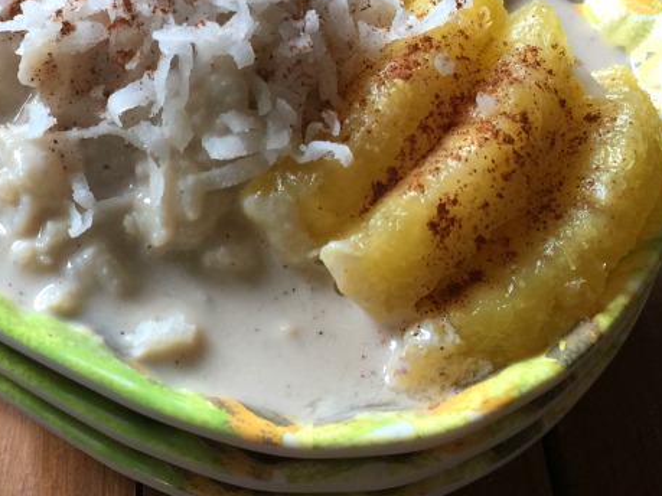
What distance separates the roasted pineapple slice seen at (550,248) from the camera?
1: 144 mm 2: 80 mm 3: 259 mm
3
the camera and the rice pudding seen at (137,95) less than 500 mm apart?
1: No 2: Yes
2
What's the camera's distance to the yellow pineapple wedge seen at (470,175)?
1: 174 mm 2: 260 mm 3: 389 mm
2
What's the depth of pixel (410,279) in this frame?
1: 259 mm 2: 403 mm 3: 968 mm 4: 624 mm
1
